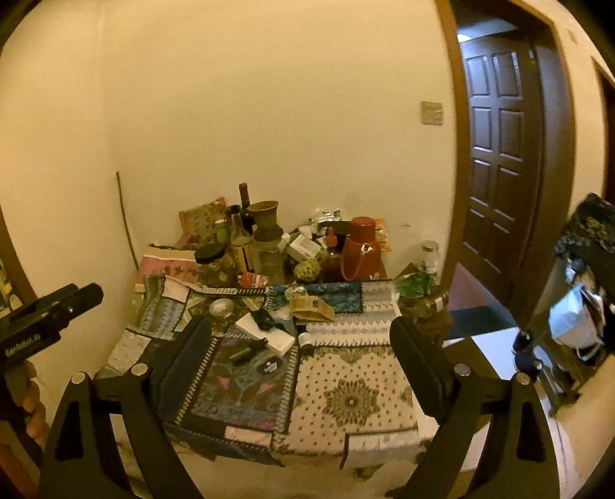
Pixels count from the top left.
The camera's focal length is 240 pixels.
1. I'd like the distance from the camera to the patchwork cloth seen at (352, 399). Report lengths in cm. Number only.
36.1
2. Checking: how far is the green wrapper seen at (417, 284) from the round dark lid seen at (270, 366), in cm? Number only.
59.5
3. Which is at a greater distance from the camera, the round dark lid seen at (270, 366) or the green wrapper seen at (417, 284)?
green wrapper
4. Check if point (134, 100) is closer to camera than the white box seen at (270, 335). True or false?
False.
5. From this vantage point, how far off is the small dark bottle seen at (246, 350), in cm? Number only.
46.8
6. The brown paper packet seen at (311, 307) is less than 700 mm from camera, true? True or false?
True.
